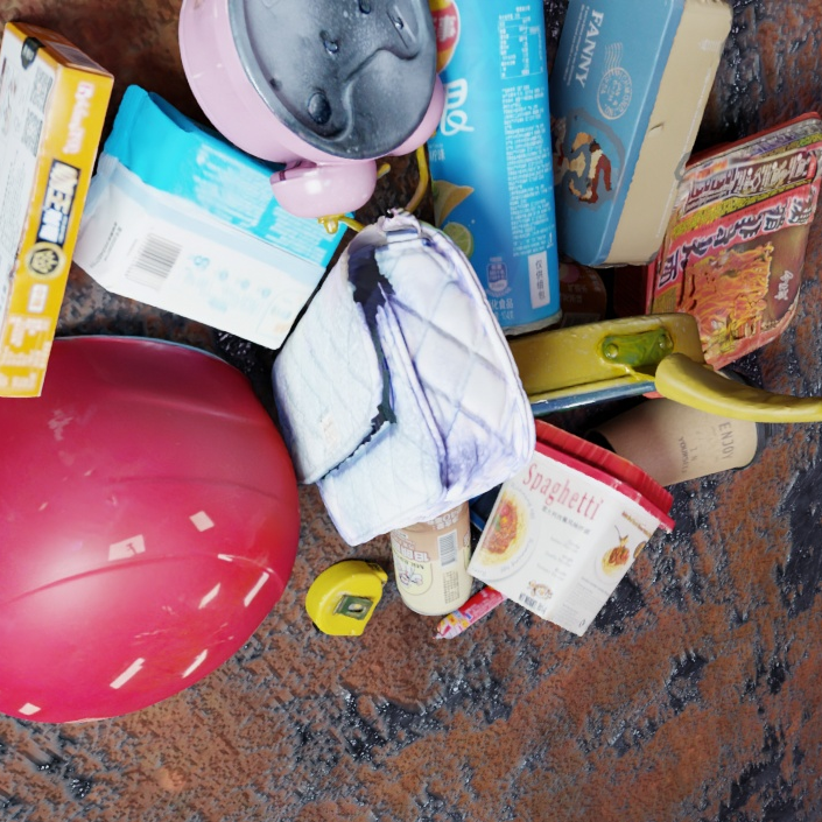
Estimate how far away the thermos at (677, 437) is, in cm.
87.6
